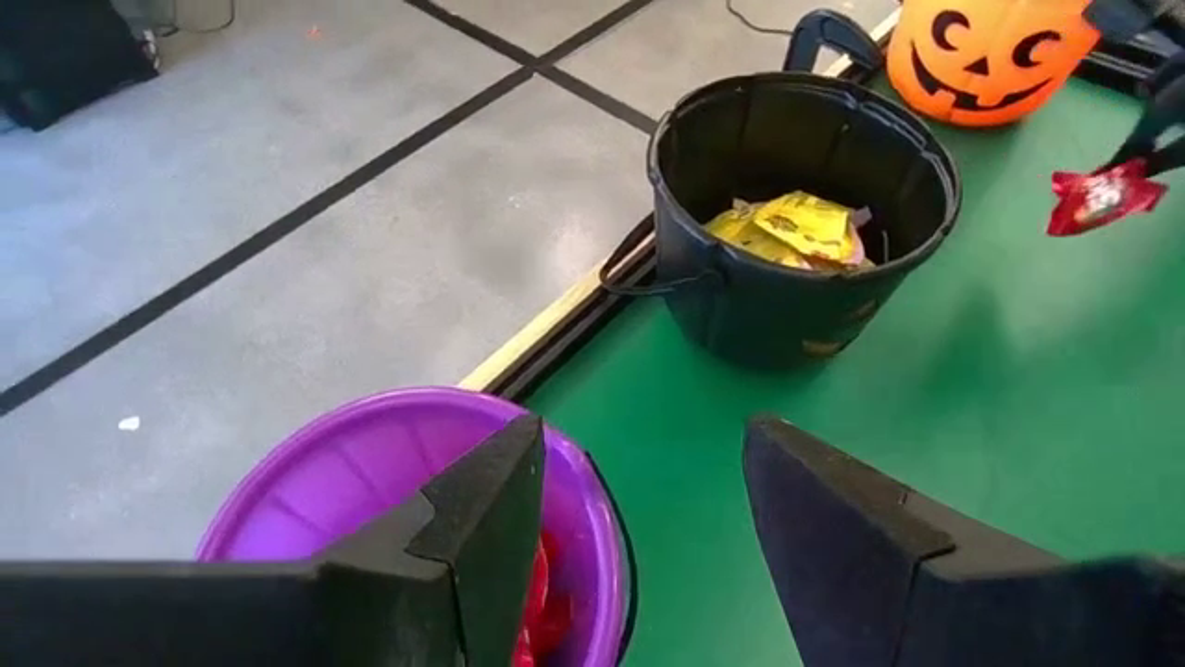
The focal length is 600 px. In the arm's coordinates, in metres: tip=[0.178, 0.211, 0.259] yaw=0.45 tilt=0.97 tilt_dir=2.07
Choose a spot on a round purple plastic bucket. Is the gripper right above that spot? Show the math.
Round purple plastic bucket: at (361, 486)
Going straight down, the gripper lands at: (652, 659)
Offset right in the picture: about -0.136 m
Offset up in the picture: about 0.063 m
Picture right, in the arm's axes = (cos(yaw), sin(yaw)) = (cos(0.45), sin(0.45)) = (0.900, 0.435)
Picture up, in the arm's axes = (-sin(yaw), cos(yaw)) = (-0.435, 0.900)
Move = offset right * picture right + offset up * picture up = -0.136 * (0.900, 0.435) + 0.063 * (-0.435, 0.900) = (-0.150, -0.002) m
Goal = tip + move = (0.178, 0.211) + (-0.150, -0.002) = (0.028, 0.209) m
Length of the move = sqrt((-0.150)^2 + (-0.002)^2) = 0.150 m
Lined up (within 0.02 m)? 0.150 >= 0.02, so no
